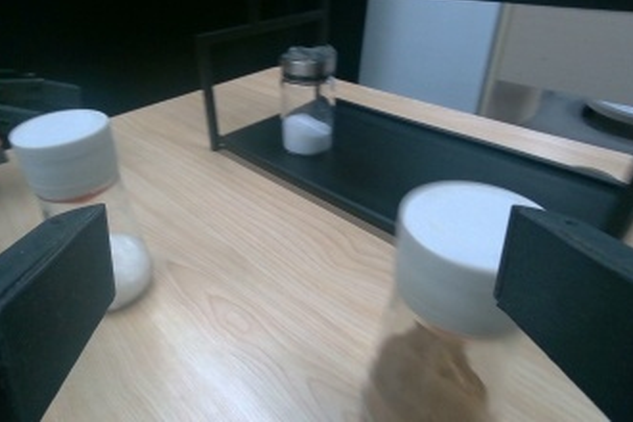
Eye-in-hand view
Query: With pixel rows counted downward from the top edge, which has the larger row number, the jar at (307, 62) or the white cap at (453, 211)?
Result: The white cap
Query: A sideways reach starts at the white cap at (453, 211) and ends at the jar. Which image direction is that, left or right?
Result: Left
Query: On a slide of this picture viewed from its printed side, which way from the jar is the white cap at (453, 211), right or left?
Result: Right
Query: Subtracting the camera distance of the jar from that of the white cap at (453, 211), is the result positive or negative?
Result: Negative
